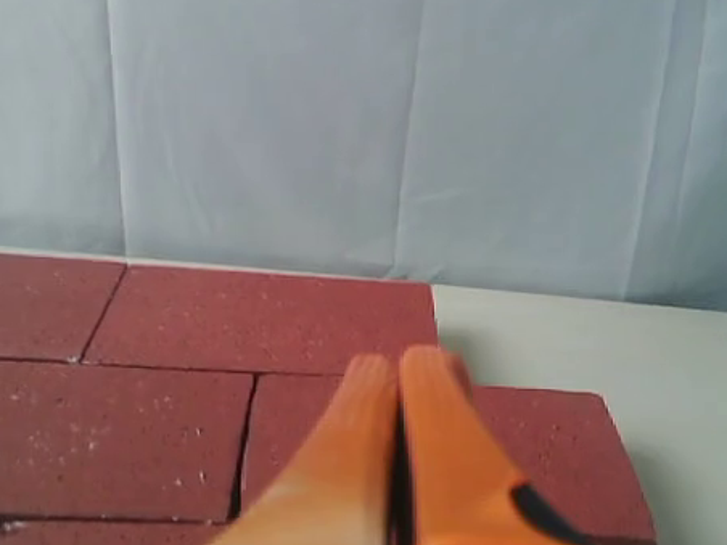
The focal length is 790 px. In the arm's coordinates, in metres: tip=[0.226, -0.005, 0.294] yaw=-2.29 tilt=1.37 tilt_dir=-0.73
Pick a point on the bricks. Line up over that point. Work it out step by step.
Bricks: at (73, 433)
Where the gripper would land: below the picture
Gap right in the picture ≈ -0.162 m
Gap up in the picture ≈ 0.236 m
Picture right, in the arm's axes = (cos(yaw), sin(yaw)) = (cos(-2.29), sin(-2.29)) = (-0.659, -0.752)
Picture up, in the arm's axes = (-sin(yaw), cos(yaw)) = (0.752, -0.659)
Move = gap right · picture right + gap up · picture up = -0.162 · (-0.659, -0.752) + 0.236 · (0.752, -0.659) = (0.284, -0.034) m
New position = tip + move = (0.226, -0.005) + (0.284, -0.034) = (0.510, -0.039) m
Distance to move = √(0.284² + (-0.034)²) = 0.286 m
Already lined up (within 0.02 m)? 0.286 ≥ 0.02, so no
